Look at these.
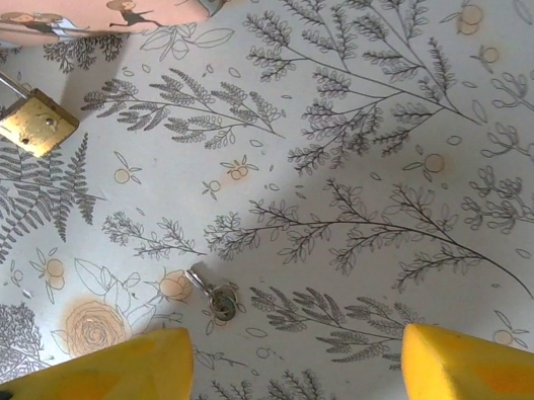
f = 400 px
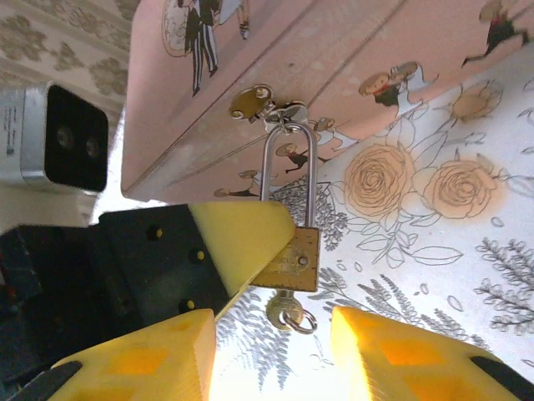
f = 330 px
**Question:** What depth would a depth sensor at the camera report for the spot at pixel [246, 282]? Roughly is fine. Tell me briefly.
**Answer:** Estimated at 11 centimetres.

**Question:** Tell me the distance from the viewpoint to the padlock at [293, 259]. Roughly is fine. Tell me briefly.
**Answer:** Estimated at 13 centimetres.

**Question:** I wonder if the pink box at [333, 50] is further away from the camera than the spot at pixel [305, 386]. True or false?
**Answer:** False.

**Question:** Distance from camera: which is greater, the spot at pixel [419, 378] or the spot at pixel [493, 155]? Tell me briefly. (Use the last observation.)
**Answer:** My answer is the spot at pixel [493, 155].

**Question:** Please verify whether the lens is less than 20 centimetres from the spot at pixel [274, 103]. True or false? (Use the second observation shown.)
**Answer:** True.

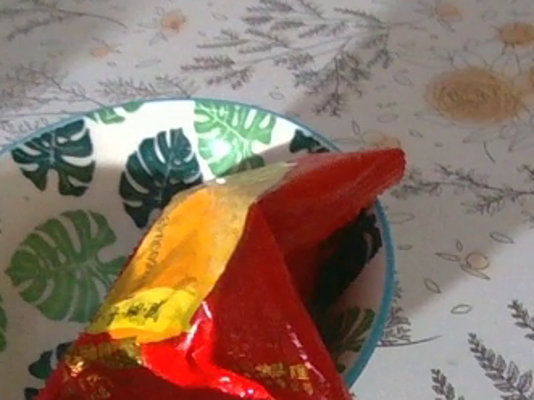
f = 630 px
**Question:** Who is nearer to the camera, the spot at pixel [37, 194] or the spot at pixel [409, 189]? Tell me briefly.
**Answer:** The spot at pixel [37, 194] is closer.

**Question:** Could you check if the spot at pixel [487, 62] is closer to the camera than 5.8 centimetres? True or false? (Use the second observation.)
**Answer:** False.

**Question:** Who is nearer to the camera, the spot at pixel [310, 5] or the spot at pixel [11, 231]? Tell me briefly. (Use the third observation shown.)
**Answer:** The spot at pixel [11, 231] is nearer the lens.

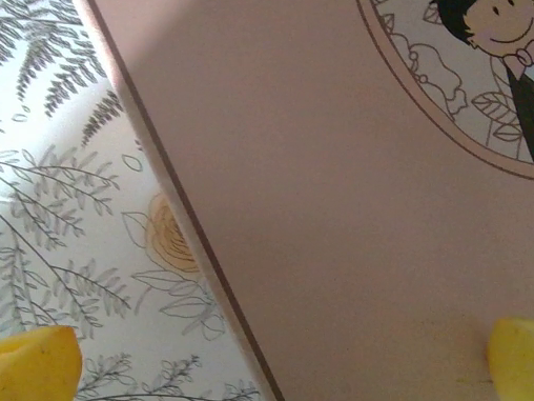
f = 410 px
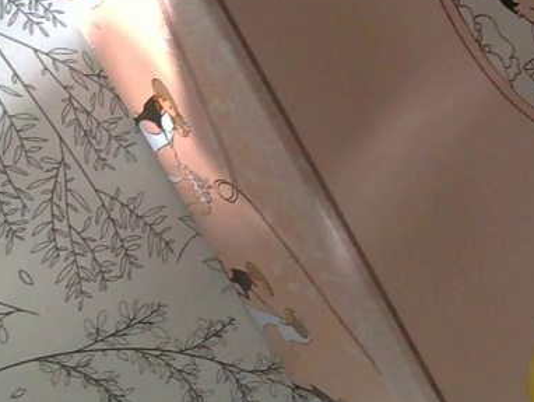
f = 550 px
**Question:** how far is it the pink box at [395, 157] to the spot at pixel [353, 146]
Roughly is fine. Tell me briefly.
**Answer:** ~1 centimetre

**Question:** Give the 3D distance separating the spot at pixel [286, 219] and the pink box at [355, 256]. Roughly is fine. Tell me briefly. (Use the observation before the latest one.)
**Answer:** ~2 centimetres

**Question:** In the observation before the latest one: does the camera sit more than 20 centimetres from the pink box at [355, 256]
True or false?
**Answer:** False.

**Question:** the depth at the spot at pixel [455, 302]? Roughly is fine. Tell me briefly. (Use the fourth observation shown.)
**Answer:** Maybe 10 centimetres.

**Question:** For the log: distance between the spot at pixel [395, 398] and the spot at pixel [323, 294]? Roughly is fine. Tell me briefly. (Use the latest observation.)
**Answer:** 3 centimetres

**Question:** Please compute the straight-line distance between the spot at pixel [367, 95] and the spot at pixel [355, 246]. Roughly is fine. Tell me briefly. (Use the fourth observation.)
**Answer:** About 4 centimetres apart.

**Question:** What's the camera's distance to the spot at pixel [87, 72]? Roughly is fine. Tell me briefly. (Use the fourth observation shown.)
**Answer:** Somewhere near 17 centimetres.

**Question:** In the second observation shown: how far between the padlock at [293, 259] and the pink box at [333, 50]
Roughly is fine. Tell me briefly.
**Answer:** approx 8 centimetres

